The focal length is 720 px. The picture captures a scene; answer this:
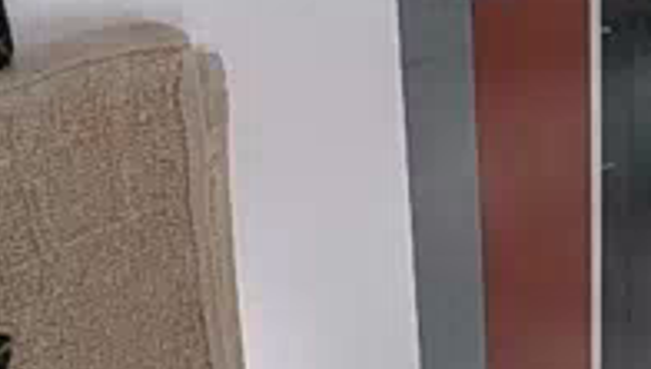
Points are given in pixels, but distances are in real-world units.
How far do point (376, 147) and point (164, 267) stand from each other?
130mm

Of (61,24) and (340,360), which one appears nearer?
(61,24)

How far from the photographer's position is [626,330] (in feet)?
10.61

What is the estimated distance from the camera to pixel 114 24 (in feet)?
0.75

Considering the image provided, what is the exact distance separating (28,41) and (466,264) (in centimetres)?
199.1

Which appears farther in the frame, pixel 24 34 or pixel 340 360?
pixel 340 360

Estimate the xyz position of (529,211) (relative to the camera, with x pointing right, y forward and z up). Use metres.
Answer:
(0.667, 2.423, -0.089)

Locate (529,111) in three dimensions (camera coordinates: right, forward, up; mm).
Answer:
(652, 2374, 234)

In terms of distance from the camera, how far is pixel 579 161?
8.935ft

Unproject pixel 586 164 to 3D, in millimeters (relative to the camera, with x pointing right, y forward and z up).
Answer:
(969, 2764, 73)

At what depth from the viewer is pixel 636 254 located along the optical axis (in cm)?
327.3

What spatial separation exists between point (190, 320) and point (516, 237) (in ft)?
7.20

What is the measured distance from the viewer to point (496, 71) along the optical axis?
2.19 m

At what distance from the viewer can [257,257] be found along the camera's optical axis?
285mm

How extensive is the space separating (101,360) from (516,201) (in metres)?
2.21

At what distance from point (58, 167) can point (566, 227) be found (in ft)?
8.62

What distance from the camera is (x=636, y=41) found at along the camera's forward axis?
3086 millimetres

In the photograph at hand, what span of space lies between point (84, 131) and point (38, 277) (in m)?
0.05

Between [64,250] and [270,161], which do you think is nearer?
[64,250]

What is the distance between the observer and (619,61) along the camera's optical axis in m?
2.97

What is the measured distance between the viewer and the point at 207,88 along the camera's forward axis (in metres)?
0.25
